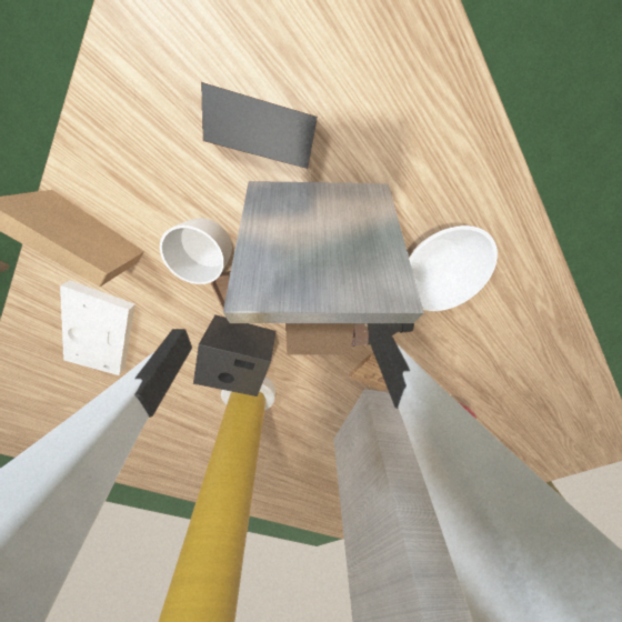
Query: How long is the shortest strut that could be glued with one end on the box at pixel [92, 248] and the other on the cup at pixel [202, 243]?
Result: 4.5 cm
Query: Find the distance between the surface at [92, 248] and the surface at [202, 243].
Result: 9.6 cm
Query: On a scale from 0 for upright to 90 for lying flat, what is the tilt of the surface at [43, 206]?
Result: 0°
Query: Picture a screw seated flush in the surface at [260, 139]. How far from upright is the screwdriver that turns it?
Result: 0°
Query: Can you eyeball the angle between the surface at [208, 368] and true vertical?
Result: 90°
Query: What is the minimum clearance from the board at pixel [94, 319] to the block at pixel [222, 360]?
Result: 10.0 cm
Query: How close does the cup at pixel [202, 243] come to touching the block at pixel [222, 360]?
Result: 7.0 cm
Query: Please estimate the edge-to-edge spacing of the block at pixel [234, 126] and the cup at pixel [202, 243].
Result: 6.7 cm
